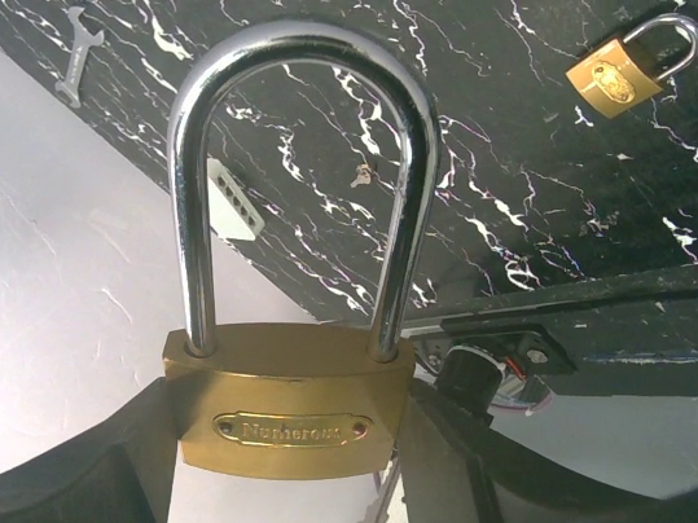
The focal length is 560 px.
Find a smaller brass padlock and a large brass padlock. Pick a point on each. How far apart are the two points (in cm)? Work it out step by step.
Smaller brass padlock: pixel (609, 78), depth ≈ 28.2 cm
Large brass padlock: pixel (285, 389), depth ≈ 12.7 cm
Gap in the image plane ≈ 21.1 cm
Depth gap = 28.2 - 12.7 = 15.5 cm
Distance = √(gap in the image plane² + depth gap²) = √(21.1² + 15.5²) = 26.2 cm
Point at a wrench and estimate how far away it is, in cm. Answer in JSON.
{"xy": [87, 39], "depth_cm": 52.6}
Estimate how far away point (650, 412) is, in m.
0.530
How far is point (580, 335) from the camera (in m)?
0.497
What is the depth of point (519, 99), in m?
0.334
